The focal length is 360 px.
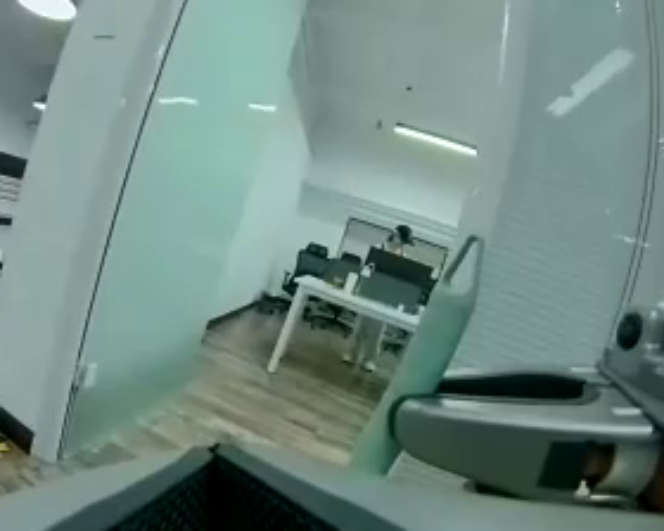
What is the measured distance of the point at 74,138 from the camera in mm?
840

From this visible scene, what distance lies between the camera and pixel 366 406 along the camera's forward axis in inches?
107.84

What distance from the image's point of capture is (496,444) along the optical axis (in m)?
0.126

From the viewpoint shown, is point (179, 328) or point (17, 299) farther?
point (179, 328)

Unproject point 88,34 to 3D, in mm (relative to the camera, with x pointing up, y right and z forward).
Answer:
(764, -706, 838)

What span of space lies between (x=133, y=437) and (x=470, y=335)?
1.276 meters

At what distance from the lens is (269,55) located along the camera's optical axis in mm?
1568

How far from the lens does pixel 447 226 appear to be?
5.328 meters

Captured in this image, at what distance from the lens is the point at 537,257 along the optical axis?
0.861 metres

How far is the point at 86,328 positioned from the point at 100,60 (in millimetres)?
846

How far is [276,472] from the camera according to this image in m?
0.089

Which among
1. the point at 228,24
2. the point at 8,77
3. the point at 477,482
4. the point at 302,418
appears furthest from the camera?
the point at 8,77

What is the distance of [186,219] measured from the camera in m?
1.286

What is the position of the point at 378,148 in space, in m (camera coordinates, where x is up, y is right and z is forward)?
(1.698, 0.716, 5.315)

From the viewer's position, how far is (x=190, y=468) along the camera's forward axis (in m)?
0.085

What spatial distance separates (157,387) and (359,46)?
13.356ft

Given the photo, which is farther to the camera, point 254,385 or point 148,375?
point 254,385

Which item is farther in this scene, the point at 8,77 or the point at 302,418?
the point at 8,77

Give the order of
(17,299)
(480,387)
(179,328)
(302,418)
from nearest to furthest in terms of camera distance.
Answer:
1. (480,387)
2. (17,299)
3. (179,328)
4. (302,418)

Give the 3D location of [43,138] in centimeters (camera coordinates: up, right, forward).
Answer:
(42.5, -87.0, 84.1)

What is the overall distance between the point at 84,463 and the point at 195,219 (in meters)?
1.031

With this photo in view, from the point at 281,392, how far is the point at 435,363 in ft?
7.872

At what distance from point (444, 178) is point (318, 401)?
3.974 m
